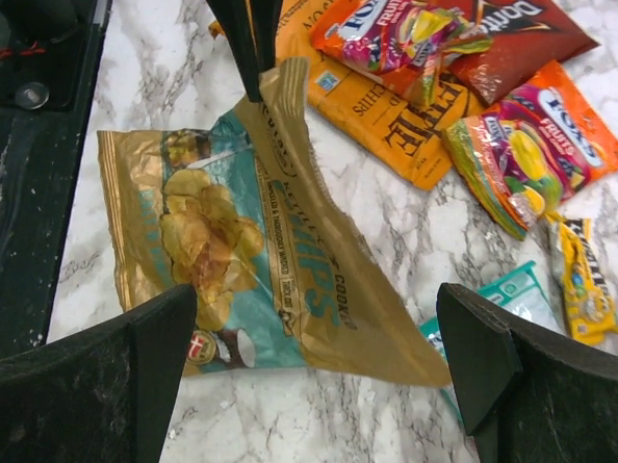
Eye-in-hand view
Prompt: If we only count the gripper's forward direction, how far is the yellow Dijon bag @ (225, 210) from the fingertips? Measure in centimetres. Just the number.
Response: 14.4

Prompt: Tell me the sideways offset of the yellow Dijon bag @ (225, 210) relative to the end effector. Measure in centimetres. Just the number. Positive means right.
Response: -7.7

